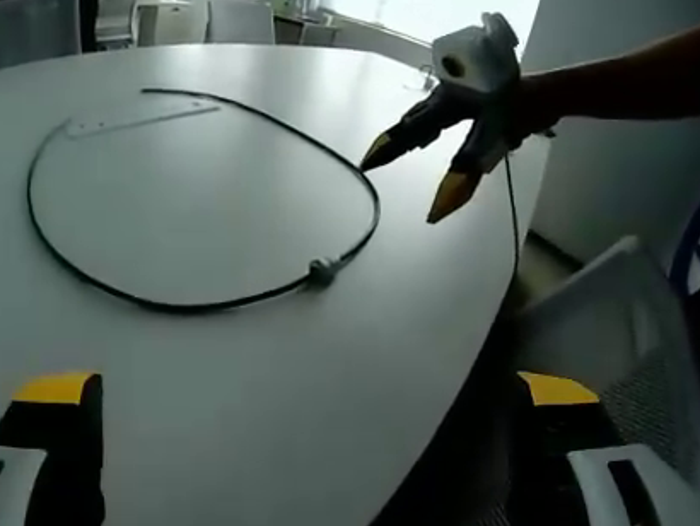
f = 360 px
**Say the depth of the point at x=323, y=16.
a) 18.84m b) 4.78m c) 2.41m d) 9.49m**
c) 2.41m

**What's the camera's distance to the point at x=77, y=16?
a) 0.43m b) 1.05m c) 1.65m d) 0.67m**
d) 0.67m

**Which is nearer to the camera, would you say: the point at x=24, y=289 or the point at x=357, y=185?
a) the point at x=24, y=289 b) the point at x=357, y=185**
a) the point at x=24, y=289

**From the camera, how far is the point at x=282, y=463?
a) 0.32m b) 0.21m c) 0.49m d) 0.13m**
b) 0.21m

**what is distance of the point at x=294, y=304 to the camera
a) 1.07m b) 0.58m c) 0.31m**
c) 0.31m

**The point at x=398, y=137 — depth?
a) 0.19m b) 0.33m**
b) 0.33m

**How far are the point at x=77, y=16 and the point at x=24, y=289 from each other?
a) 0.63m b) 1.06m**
b) 1.06m

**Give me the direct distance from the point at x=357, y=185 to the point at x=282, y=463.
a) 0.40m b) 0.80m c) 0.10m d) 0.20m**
a) 0.40m

